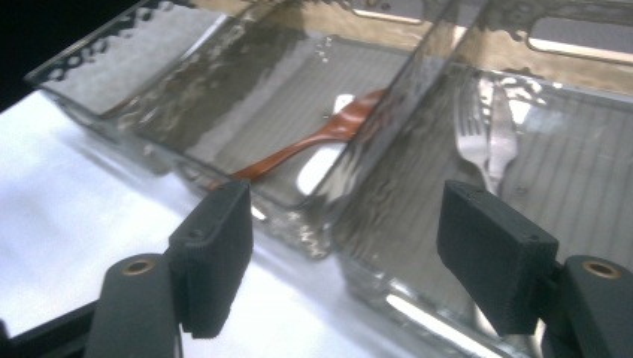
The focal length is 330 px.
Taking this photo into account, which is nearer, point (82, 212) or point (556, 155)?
point (556, 155)

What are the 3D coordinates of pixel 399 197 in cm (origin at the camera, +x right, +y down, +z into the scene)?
(6.4, 1.4, 25.1)

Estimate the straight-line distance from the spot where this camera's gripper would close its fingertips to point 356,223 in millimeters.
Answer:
86

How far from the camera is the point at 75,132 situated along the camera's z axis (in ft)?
1.241

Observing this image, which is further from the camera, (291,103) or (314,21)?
(314,21)

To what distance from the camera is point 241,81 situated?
33.3cm

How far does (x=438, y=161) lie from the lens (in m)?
0.265

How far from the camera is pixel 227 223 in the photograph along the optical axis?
3.02 inches

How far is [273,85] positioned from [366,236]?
0.200 metres

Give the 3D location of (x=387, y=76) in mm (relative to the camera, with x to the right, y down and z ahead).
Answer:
(75, -107, 339)

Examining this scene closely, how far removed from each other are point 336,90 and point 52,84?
0.294m

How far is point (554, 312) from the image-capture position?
6.5 cm

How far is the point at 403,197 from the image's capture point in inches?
9.86

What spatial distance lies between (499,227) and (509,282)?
12mm

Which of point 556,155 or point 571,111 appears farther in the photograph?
point 571,111

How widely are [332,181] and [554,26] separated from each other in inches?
9.24

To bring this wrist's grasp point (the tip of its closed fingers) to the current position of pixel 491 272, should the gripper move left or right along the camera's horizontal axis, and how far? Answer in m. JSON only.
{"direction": "right", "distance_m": 0.032}

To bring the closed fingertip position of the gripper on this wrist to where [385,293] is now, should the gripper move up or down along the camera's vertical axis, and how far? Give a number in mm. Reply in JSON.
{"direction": "down", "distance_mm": 50}

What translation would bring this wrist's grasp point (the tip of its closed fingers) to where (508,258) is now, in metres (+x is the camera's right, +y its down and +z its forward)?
(0.033, 0.011, -0.043)

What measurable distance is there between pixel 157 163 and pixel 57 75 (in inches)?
6.14

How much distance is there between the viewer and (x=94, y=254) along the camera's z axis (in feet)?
0.891

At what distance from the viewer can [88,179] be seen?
0.327 metres

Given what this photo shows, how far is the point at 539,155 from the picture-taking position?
252 mm

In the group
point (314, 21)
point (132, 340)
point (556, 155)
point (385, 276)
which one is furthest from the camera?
point (314, 21)

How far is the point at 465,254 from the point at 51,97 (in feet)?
1.265

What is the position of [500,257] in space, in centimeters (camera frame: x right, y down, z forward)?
(4.1, 1.8, 7.2)

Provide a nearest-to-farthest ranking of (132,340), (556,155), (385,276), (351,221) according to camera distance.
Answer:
(132,340) < (385,276) < (351,221) < (556,155)
